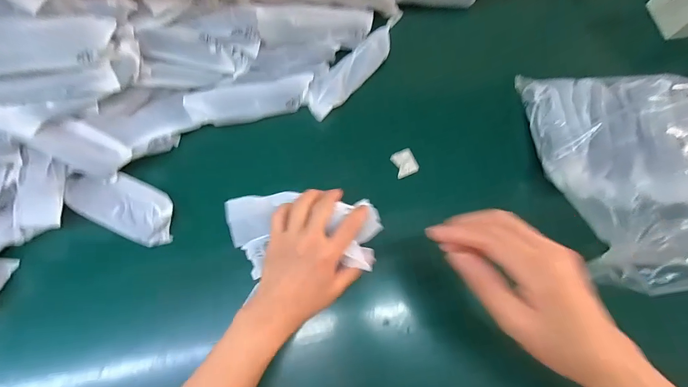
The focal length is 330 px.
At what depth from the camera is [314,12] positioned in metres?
0.40

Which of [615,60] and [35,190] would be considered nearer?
[35,190]

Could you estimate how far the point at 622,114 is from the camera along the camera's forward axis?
0.38m

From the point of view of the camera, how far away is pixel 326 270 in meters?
0.33

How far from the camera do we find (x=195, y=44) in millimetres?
370

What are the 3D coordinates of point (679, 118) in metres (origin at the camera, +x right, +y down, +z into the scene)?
(0.347, -0.078, 0.346)

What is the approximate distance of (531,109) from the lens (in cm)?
40.9

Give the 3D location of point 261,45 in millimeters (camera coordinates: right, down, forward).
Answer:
(-99, -178, 402)

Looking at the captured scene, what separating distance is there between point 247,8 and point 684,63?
1.902 feet

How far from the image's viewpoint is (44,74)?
1.014 feet

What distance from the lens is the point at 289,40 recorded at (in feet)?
1.30

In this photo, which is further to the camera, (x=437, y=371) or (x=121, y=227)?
(x=437, y=371)

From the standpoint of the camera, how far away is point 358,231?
0.35 metres

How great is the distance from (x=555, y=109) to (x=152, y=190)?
46.6cm

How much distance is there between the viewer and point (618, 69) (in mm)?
517

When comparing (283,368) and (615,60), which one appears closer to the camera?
(283,368)

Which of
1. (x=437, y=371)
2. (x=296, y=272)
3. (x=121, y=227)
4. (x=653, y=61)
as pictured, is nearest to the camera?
(x=296, y=272)

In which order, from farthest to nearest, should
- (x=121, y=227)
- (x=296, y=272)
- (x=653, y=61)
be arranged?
(x=653, y=61) > (x=121, y=227) > (x=296, y=272)

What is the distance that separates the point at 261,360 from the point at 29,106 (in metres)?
0.32

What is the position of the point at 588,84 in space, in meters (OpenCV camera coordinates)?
(0.283, -0.127, 0.387)

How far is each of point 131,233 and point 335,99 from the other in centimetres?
27.5

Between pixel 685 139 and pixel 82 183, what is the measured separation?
2.086ft

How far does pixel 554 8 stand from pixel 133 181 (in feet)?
2.28
